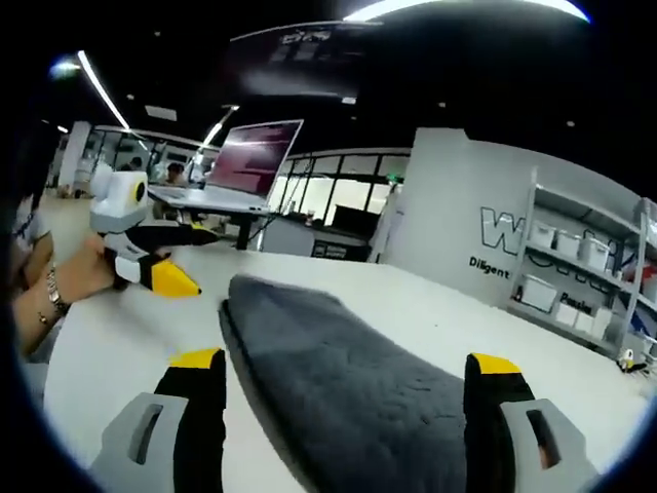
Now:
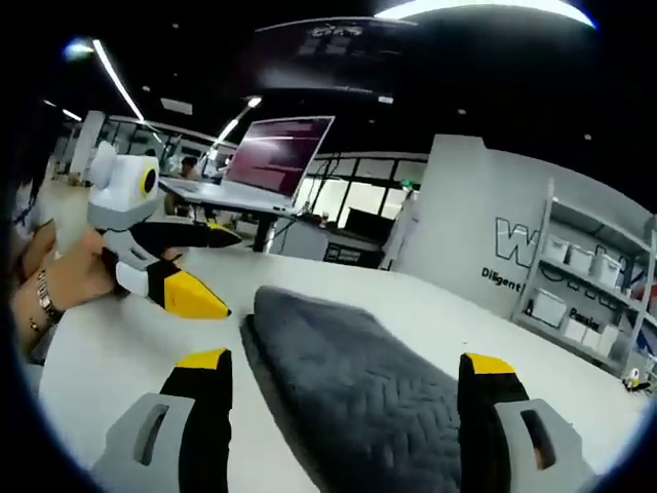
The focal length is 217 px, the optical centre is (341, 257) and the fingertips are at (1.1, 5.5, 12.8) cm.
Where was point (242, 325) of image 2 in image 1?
[220, 309]
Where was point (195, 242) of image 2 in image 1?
[180, 241]
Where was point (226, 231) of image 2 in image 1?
[207, 231]
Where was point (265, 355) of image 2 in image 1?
[240, 338]
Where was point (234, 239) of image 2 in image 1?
[214, 238]
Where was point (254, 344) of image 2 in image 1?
[230, 326]
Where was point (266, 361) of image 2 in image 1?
[241, 343]
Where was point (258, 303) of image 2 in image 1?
[232, 289]
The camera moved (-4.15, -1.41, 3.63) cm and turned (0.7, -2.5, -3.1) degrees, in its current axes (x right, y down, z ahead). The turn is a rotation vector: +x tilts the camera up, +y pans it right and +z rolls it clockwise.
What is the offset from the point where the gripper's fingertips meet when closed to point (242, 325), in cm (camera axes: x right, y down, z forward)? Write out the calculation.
In image 1: (220, 309)
Lens distortion: large, but it mostly cancels out here
Corrected for the turn = (220, 309) rotated by (-0.7, 2.5, 3.1) degrees = (229, 304)
Parallax in y = 304 - 325 = -21 px
Pixels from centre = 304 - 257 = 47 px
Depth = (focal length * move down - pixels from centre * move ahead) / parallax = (217 * (-1.41) - 47 * 3.63) / (-21) = (-305.97 - 170.61) / (-21) = -476.58 / (-21) = 22.7 cm
Right of the camera ≈ -11.5 cm
Down from the camera ≈ 7.9 cm
From the fingertips = (right, down, depth) - fingertips = (-11.5, 7.9, 22.7) - (1.1, 5.5, 12.8) = (-12.6, 2.4, 9.9) cm
If I closed now, would that point be between the fingertips? no
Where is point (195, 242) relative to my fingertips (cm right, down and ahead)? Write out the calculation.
In image 1: (180, 241)
Lens distortion: too large to triangulate
Depth by eye ≈ 21.6 cm
Right of the camera ≈ -17.4 cm
Down from the camera ≈ -1.7 cm
From the fingertips = (right, down, depth) - fingertips = (-17.4, -1.7, 21.6) - (1.1, 5.5, 12.8) = (-18.5, -7.2, 8.8) cm
If I closed now, would that point be between the fingertips? no
